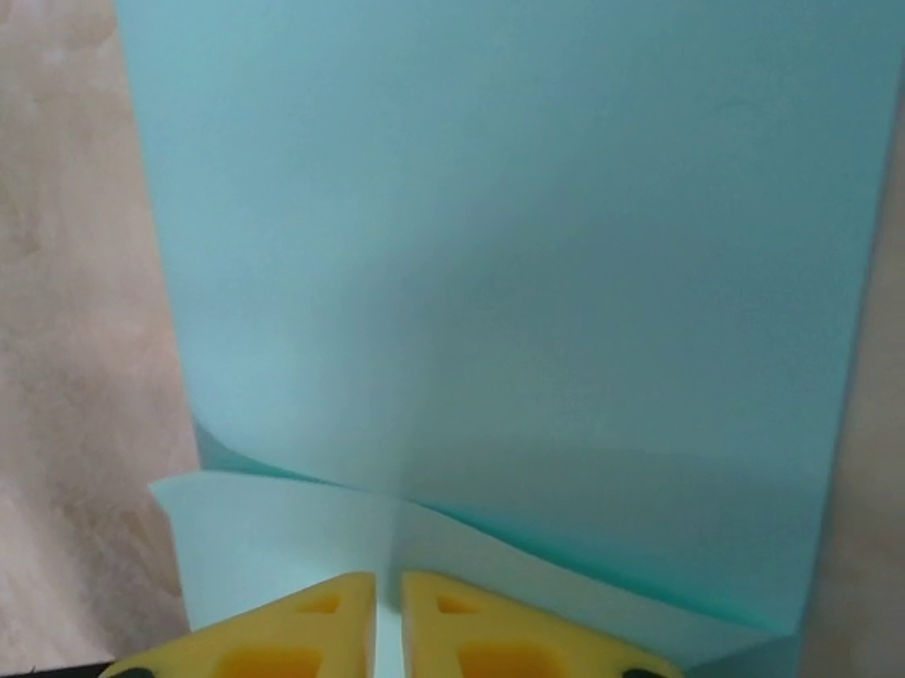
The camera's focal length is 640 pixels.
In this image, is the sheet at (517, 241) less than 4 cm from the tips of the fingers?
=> Nope
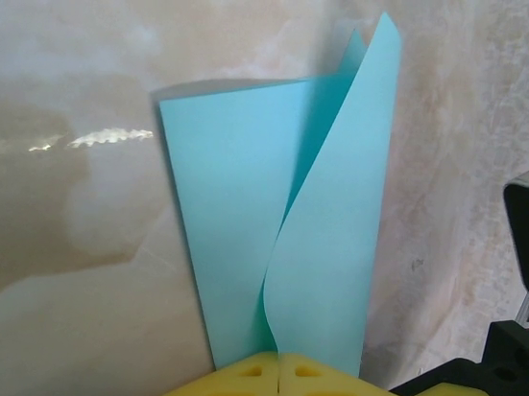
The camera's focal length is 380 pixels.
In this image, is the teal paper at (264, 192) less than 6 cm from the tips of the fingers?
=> Yep
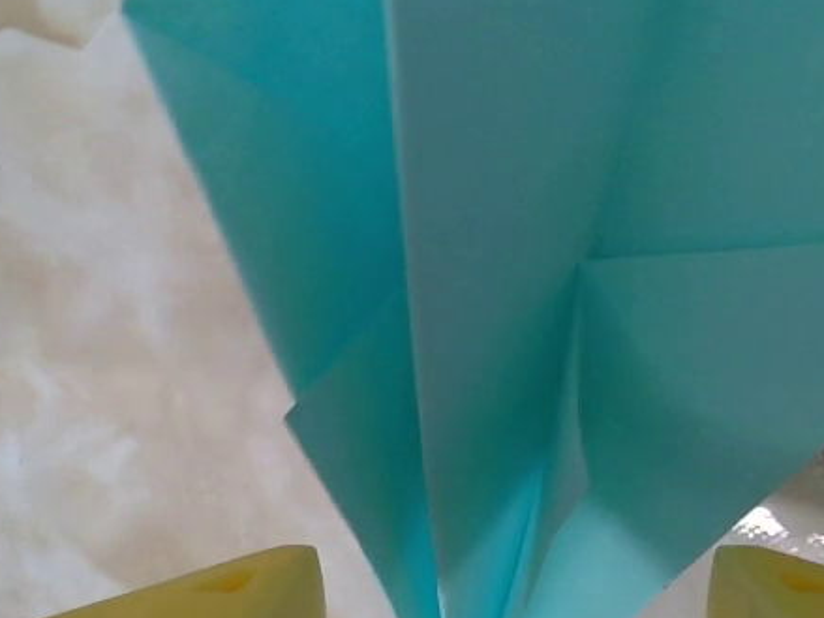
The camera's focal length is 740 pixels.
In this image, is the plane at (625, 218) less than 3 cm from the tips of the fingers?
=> Nope
